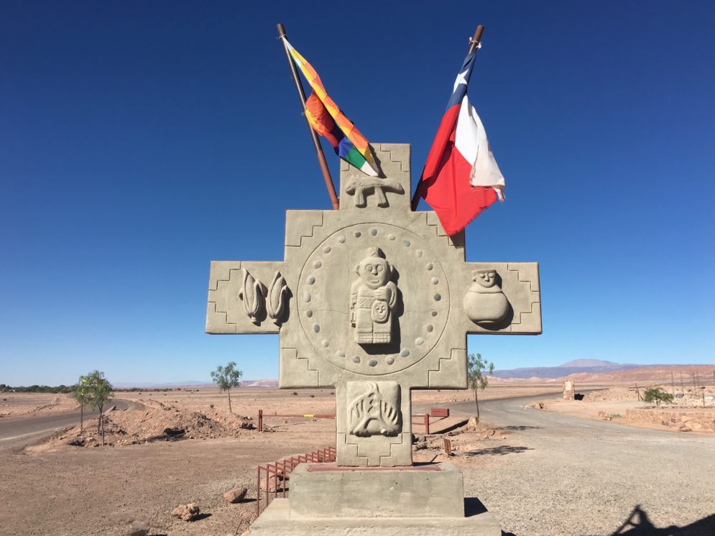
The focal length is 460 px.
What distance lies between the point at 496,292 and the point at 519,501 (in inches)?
345

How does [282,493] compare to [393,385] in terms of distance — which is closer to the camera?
[393,385]

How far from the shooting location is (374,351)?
6.42 m

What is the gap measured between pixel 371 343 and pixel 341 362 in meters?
0.51

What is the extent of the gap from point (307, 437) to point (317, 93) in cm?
2252

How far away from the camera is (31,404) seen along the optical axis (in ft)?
206

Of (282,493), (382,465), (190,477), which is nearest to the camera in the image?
(382,465)

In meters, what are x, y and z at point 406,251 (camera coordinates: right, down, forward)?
(0.71, -0.24, 6.69)

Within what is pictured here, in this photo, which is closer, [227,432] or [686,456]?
[686,456]

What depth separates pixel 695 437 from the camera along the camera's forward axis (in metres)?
24.0

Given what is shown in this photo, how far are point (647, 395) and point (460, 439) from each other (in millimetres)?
26093

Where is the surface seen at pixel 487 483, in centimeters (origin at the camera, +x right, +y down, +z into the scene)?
(417, 690, 1466)

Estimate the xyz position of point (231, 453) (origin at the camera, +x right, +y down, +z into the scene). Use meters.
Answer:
(-5.86, 8.60, 21.30)

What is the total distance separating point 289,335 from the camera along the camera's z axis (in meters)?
6.51

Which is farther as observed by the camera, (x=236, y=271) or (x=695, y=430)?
(x=695, y=430)

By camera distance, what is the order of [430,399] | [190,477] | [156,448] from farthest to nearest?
[430,399] > [156,448] > [190,477]

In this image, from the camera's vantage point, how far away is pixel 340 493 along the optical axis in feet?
19.0

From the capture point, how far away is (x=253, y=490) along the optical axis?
14486 millimetres

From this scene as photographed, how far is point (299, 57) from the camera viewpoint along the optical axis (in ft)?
25.5

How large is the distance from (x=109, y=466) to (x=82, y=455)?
3.76m

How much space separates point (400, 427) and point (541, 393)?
263 ft

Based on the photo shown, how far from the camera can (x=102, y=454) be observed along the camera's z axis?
70.9 feet

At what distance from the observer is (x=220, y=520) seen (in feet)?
38.5
